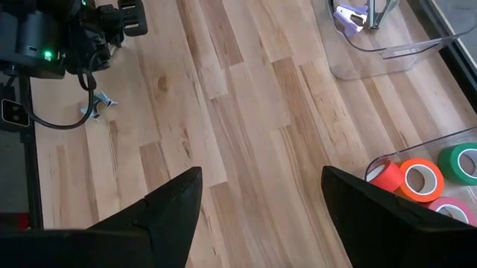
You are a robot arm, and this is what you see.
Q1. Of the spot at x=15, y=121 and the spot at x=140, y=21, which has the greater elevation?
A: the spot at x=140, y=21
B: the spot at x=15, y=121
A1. A

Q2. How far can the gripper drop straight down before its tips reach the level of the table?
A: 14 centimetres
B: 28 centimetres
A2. B

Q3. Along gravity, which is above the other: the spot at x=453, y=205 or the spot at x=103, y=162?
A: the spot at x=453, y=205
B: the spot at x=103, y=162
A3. A

